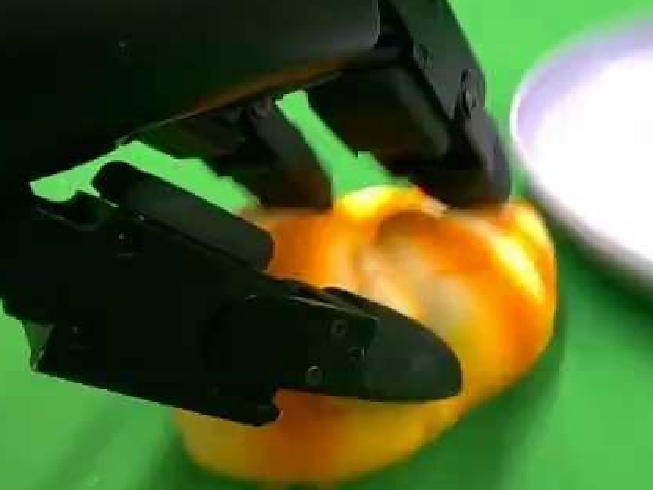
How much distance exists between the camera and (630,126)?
24.6 centimetres

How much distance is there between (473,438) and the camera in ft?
0.517

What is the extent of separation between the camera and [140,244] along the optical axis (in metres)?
0.095

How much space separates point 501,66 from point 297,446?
0.861 ft

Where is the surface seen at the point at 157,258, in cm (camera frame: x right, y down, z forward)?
(-2.5, 0.2, 9.7)

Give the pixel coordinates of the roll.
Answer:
(413, 297)

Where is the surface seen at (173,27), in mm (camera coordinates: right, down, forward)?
(-16, -23, 65)

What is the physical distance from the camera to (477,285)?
0.151 metres

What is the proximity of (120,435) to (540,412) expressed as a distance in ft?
0.382

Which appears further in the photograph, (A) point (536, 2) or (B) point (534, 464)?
(A) point (536, 2)

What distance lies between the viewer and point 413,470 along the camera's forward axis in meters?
0.155

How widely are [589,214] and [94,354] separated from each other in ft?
0.573

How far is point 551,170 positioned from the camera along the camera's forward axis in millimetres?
229

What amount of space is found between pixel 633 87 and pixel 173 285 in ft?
0.785

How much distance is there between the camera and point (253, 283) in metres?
0.106

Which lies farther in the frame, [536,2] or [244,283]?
[536,2]

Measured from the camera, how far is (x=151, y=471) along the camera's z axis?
0.170 m

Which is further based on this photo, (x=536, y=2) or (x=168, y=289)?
(x=536, y=2)
